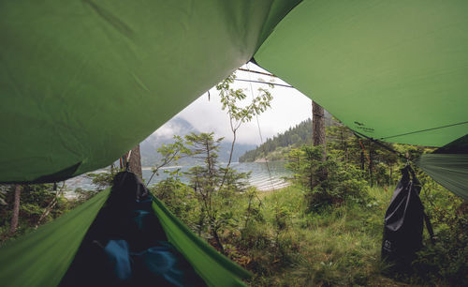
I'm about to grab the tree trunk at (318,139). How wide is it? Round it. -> 0.3 meters.
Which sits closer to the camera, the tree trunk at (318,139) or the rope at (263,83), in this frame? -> The rope.
